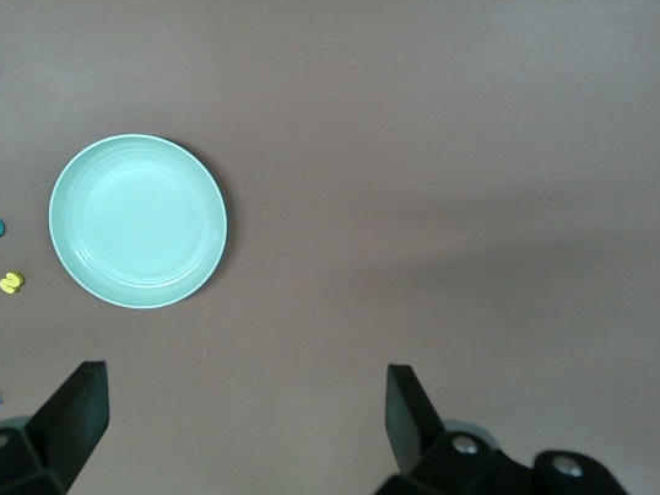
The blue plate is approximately 197 mm in width.
